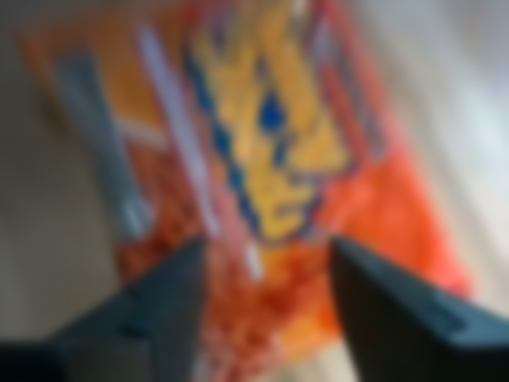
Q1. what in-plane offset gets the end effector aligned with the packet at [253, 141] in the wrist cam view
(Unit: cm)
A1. 0.5 cm left and 2.3 cm up

